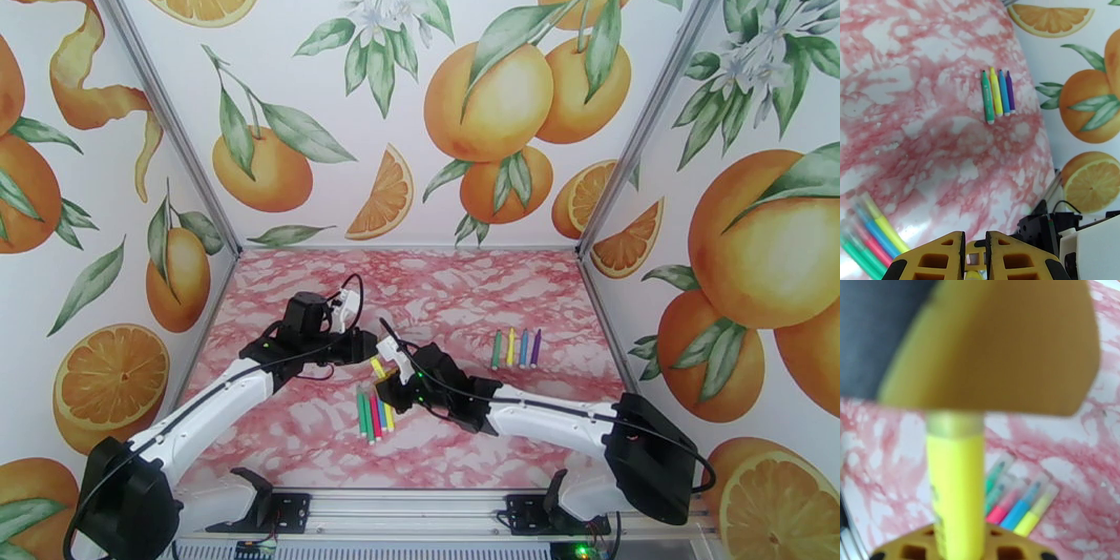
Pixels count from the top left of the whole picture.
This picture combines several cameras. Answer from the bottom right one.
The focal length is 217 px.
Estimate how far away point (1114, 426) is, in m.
0.21
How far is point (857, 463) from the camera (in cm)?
31.4
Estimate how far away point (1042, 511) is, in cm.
19.0
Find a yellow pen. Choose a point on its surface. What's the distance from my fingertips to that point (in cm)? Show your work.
Where the fingertips would meet: pixel (971, 534), depth ≈ 9.0 cm
Yellow pen: pixel (957, 484), depth ≈ 5.3 cm
Ahead = object depth − fingertip depth = 5.3 − 9.0 = -3.7 cm
Right of the fingertips ≈ -0.5 cm
Down from the fingertips ≈ -3.5 cm
Distance = √(ahead² + right² + down²) = √((-3.7)² + (-0.5)² + (-3.5)²) = 5.1 cm
